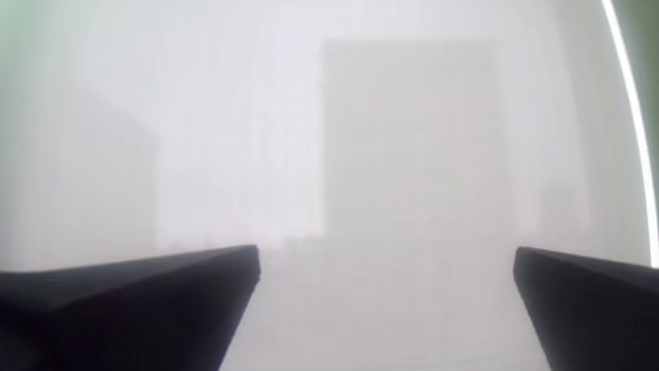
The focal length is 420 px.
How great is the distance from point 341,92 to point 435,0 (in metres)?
0.262

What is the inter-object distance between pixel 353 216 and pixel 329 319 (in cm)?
16.8

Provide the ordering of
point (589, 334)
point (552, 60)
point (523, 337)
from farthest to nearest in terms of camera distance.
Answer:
1. point (552, 60)
2. point (523, 337)
3. point (589, 334)

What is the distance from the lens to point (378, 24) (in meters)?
0.703

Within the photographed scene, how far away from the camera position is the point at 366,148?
665mm

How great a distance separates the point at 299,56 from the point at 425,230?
0.366 m

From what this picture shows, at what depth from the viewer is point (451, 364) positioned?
603 mm

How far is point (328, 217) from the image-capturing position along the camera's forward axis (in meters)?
0.650

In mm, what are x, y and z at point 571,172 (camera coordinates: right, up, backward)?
(426, 17, -643)

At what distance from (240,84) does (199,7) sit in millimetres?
200

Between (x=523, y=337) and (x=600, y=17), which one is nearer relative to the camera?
(x=523, y=337)

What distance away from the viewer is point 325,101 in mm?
681

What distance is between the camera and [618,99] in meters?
0.660

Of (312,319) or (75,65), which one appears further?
(75,65)

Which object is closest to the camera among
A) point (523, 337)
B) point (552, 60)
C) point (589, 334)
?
point (589, 334)

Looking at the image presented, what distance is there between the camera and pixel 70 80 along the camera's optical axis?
2.357ft

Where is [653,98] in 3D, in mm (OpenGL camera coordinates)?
(649, 168, -635)

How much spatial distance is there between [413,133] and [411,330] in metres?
0.321

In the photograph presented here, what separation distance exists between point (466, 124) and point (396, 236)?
0.732ft

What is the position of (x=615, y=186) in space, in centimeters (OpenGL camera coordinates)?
(52.3, -1.1, -63.4)

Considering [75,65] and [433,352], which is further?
[75,65]

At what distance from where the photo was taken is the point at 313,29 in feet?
2.317

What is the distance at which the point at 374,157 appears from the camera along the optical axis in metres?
0.663
